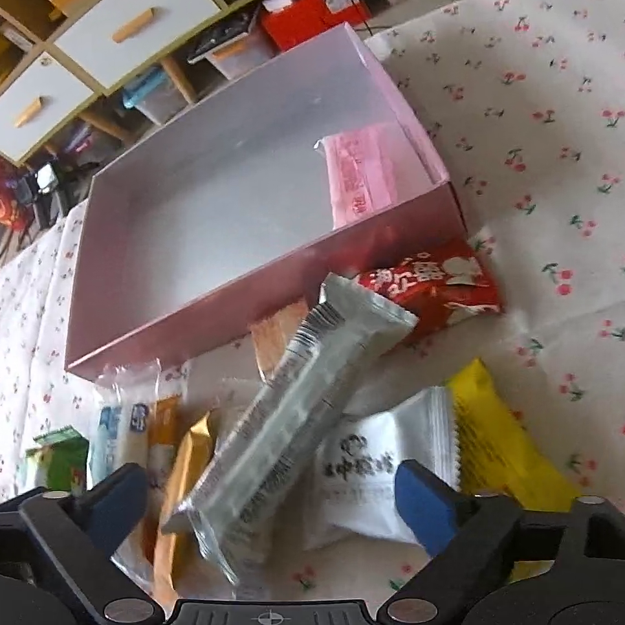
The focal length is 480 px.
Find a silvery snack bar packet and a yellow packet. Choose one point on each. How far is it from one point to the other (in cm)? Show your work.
Silvery snack bar packet: at (354, 325), depth ≈ 20.6 cm
Yellow packet: at (498, 454), depth ≈ 16.3 cm
Gap in the image plane ≈ 6.9 cm
Depth gap = 20.6 − 16.3 = 4.3 cm
Straight-line distance = √(gap in the image plane² + depth gap²) = √(6.9² + 4.3²) = 8.1 cm
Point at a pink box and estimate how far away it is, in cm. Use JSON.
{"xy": [207, 226], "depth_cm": 34.2}
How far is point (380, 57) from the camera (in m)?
0.317
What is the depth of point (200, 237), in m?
0.342
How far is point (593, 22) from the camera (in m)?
0.215
